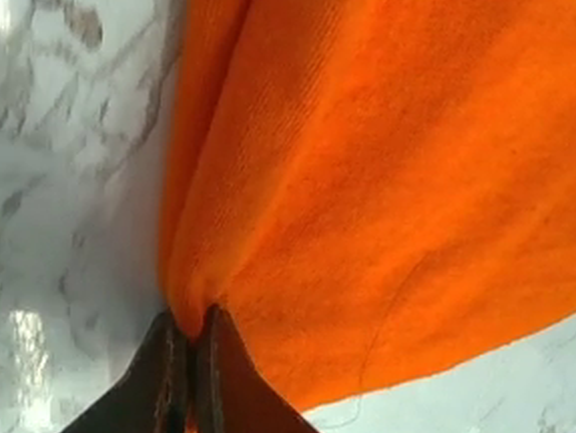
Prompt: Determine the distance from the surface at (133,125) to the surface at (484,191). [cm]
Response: 8.7 cm

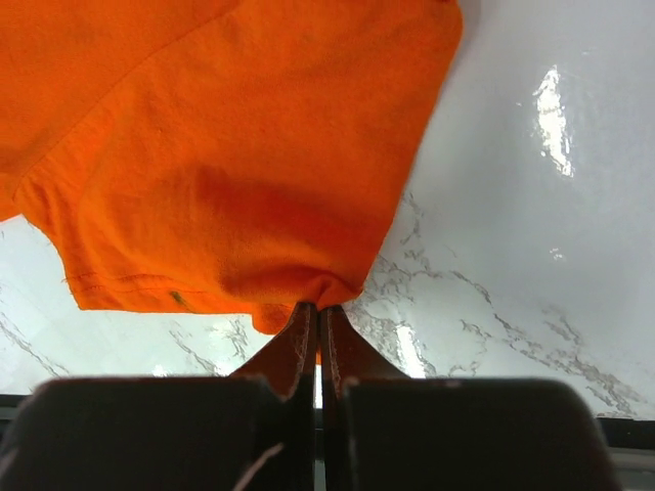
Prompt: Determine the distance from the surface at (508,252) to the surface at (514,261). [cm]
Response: 0.4 cm

